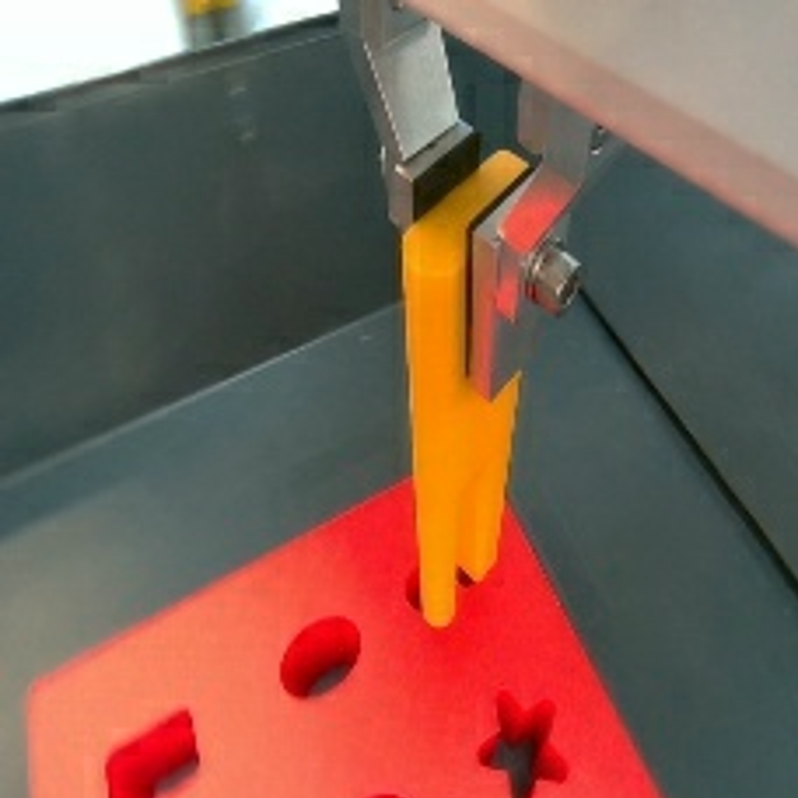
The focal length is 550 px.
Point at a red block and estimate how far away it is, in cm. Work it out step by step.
Position in the image: (229, 740)
Opposite edges: (36, 689), (603, 689)
Span in the image = 603 − 36 = 567 px
True span ≈ 25.2 cm
Distance = focal length × true span / span in the image = 550 × 25.2 / 567 = 24.4 cm
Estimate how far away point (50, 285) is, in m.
0.309
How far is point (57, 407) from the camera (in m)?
0.339
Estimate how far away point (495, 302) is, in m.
0.126
